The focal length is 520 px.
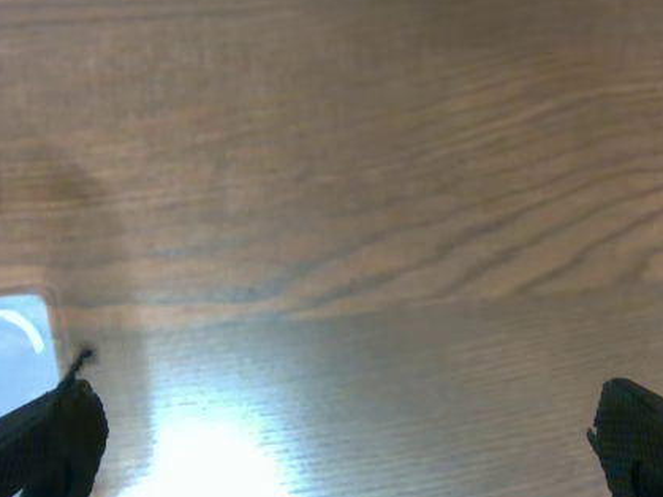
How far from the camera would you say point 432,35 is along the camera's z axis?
31.2cm

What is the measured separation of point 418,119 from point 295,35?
0.302 feet

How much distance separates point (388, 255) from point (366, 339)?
5.4 cm

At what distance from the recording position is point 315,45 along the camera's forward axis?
0.313m

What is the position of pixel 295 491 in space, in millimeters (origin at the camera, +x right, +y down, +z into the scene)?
(-23, 152, 325)

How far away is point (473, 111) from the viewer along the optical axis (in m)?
0.313

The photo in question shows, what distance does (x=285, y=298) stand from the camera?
12.62 inches

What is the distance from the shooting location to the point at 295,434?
324mm

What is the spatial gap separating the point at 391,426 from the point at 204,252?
0.159 metres

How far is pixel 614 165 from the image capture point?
0.312 metres

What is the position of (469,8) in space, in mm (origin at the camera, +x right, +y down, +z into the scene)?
(85, -149, 310)

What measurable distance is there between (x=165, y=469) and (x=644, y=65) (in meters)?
0.392

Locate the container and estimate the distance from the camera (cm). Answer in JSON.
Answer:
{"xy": [2, 333], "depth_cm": 32.5}

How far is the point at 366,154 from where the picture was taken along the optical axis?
0.316 m

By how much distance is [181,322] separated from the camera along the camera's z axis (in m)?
0.323
